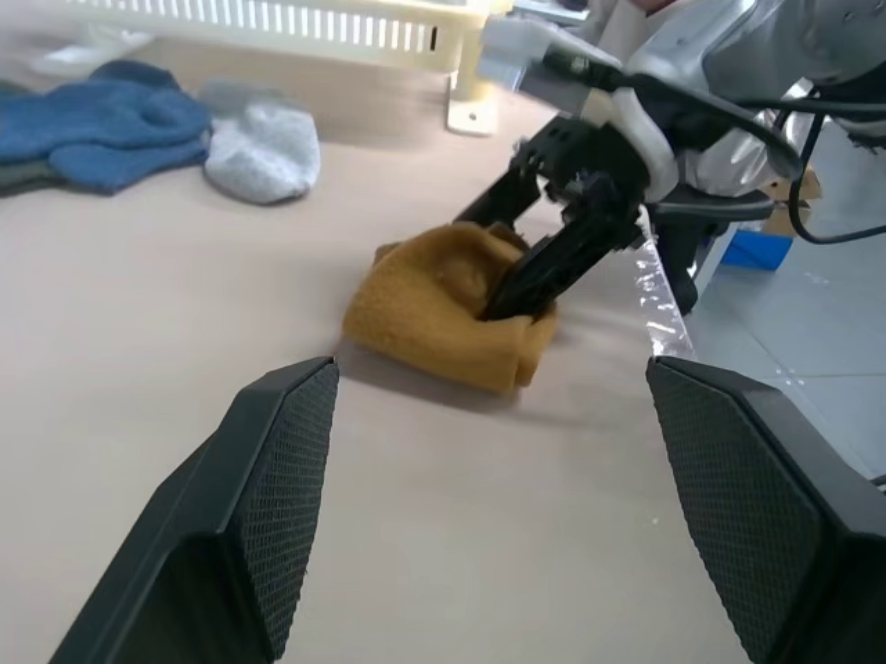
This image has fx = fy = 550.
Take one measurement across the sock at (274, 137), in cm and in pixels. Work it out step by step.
Real size ≈ 6.9 cm
Edge pixels: (211, 144), (315, 134)
Size in pixels = sqrt((315 - 211)^2 + (144 - 134)^2) = 104 px
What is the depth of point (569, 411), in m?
0.227
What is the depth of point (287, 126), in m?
0.370
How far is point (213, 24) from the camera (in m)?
0.385
